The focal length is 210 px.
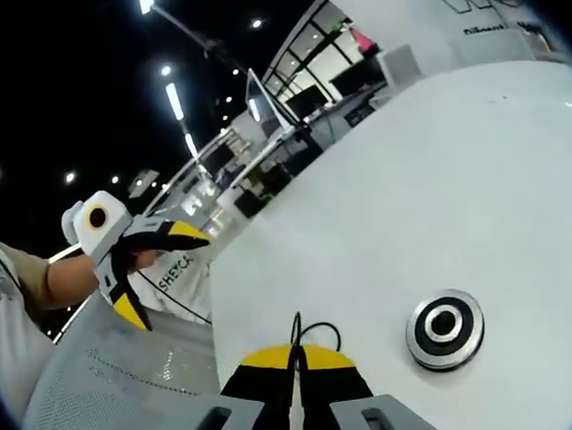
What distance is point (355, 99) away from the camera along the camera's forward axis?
179.3 centimetres

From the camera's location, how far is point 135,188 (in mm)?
3844

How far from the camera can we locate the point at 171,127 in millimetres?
3368

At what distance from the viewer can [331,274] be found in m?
0.19

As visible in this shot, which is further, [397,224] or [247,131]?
[247,131]

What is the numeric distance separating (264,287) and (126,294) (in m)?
0.16

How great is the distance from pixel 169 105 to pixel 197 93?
1.846ft

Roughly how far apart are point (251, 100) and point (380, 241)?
30.62 inches

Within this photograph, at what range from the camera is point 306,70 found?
134.09 inches

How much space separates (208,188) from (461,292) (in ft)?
15.89

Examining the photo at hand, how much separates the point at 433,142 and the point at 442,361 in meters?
0.29

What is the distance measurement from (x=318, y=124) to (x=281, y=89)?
112.01 inches

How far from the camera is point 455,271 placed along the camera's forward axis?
0.10m

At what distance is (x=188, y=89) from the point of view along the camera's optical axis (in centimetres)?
279.9

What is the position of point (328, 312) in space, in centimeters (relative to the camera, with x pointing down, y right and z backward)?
(7.6, 3.3, -15.2)

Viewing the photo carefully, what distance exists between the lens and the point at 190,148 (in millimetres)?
4483

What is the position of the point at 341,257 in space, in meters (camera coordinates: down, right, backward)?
(0.040, 0.053, -0.196)

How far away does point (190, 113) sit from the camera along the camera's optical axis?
345.3 cm

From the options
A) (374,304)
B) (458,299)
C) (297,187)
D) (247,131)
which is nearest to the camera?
(458,299)

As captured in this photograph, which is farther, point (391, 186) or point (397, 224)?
point (391, 186)

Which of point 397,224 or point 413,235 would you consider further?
point 397,224

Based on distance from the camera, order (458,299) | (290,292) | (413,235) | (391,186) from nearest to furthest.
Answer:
(458,299)
(413,235)
(290,292)
(391,186)

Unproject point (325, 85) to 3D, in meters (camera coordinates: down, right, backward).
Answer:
(-2.446, 0.684, -3.394)
